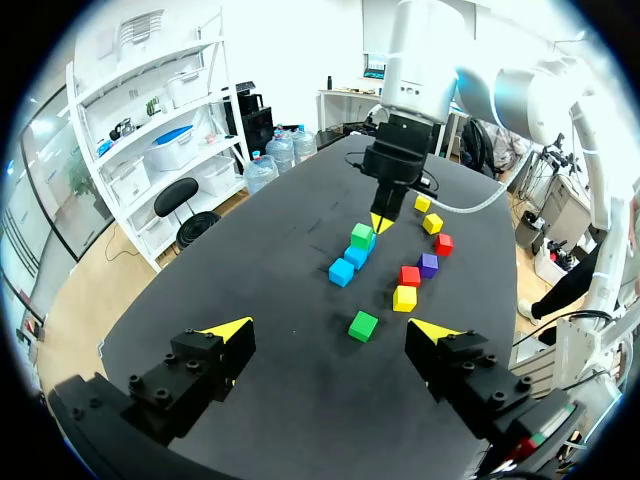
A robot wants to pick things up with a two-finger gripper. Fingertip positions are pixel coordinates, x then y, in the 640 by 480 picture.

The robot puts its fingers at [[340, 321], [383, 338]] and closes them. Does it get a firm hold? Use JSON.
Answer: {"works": true}

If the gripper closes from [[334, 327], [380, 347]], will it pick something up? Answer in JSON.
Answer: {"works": true}

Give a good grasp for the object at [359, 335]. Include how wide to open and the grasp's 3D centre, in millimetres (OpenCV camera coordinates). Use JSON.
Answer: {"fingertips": [[346, 321], [377, 337]], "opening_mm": 51, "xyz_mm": [46, 123, 286]}

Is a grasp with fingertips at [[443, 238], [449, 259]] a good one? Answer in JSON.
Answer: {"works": true}

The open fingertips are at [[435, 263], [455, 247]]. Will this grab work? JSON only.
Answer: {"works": false, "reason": "slips"}

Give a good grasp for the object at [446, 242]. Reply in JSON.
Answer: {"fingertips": [[429, 244], [453, 251]]}

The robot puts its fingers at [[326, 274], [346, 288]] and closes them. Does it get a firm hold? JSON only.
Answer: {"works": true}

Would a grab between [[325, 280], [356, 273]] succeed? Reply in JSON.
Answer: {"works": true}

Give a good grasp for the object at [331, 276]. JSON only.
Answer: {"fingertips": [[328, 265], [354, 287]]}

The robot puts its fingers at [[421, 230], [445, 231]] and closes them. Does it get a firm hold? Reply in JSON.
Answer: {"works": true}

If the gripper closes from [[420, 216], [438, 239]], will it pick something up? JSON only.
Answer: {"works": true}

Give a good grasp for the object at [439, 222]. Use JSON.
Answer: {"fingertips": [[419, 220], [441, 235]]}

